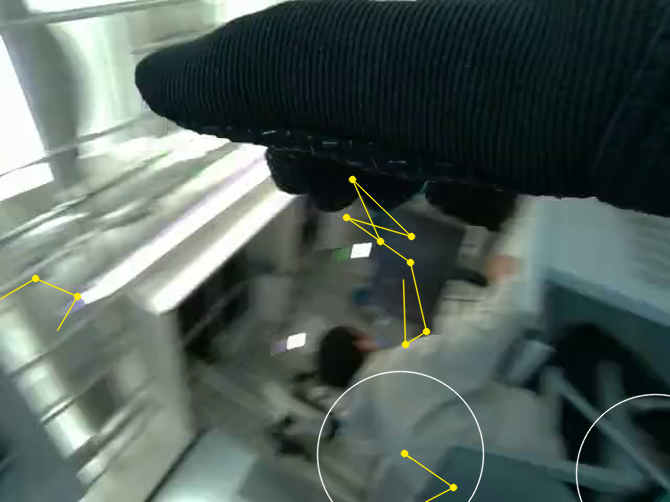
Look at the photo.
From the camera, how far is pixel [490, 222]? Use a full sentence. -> Pixel [490, 222] is at a depth of 203 cm.
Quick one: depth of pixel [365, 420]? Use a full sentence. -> Pixel [365, 420] sits 120 cm from the camera.
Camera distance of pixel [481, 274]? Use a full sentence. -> The z-distance from the camera to pixel [481, 274] is 188 cm.
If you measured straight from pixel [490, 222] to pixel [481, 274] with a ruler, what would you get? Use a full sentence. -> Measured point to point, pixel [490, 222] and pixel [481, 274] are 30 cm apart.
